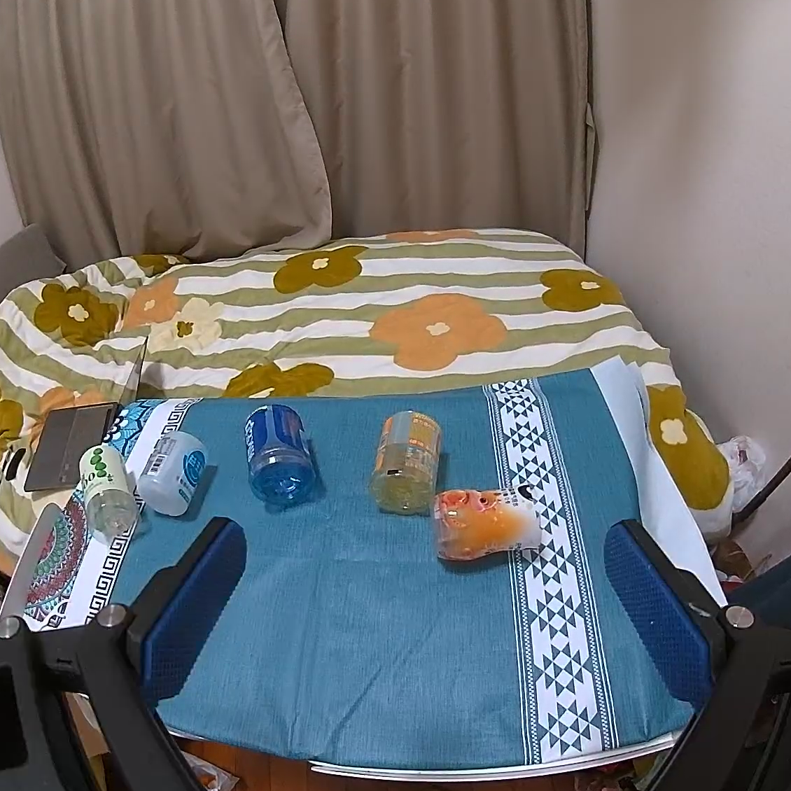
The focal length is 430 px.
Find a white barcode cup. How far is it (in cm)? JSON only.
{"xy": [177, 464], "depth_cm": 37.7}
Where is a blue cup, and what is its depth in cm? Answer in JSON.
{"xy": [281, 453], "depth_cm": 37.3}
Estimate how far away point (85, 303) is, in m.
1.041
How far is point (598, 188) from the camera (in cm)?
120.2
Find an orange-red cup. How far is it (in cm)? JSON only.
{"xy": [484, 523], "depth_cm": 32.1}
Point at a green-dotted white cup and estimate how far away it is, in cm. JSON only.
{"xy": [107, 492], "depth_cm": 34.4}
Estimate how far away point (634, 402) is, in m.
0.432
